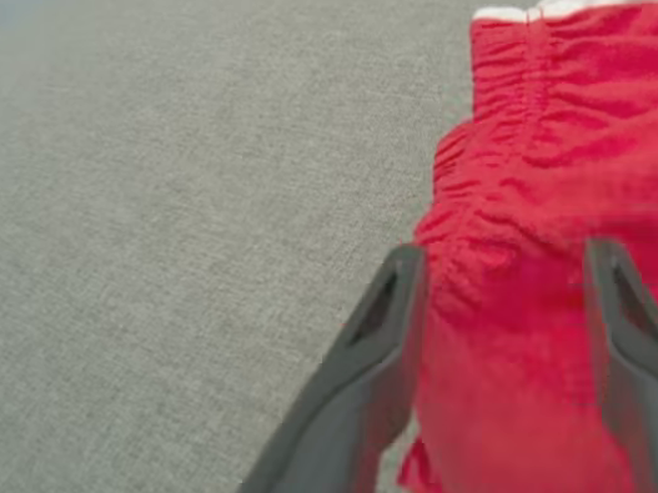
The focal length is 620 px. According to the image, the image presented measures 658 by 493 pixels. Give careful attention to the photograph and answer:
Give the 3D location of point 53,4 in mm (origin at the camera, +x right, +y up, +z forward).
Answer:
(-193, 174, 483)

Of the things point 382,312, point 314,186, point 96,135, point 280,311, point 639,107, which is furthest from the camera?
point 96,135

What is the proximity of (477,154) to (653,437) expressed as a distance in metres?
0.080

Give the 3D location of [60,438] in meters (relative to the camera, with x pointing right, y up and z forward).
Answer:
(-0.076, -0.055, 0.203)

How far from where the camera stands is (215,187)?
0.243m

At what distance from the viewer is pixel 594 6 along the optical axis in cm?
13.7

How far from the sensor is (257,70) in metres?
0.287

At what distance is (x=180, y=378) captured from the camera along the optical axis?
0.194 metres

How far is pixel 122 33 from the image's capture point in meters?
0.380

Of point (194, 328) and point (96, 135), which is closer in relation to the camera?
point (194, 328)

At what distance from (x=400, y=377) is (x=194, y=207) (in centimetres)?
16.8

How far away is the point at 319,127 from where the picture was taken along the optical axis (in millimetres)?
241

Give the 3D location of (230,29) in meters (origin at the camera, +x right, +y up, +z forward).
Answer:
(-0.049, 0.111, 0.328)

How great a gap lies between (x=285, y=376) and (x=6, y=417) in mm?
97

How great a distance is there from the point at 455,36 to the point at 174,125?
0.127m

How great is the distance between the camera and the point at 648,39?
0.126 metres

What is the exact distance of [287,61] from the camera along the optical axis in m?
0.282

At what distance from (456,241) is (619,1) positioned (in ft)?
0.245

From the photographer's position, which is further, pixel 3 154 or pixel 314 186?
pixel 3 154

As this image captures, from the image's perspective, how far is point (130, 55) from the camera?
13.88 inches

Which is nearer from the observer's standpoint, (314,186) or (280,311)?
(280,311)

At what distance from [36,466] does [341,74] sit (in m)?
0.169

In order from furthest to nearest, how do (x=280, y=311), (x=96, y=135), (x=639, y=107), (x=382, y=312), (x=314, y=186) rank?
(x=96, y=135) → (x=314, y=186) → (x=280, y=311) → (x=639, y=107) → (x=382, y=312)
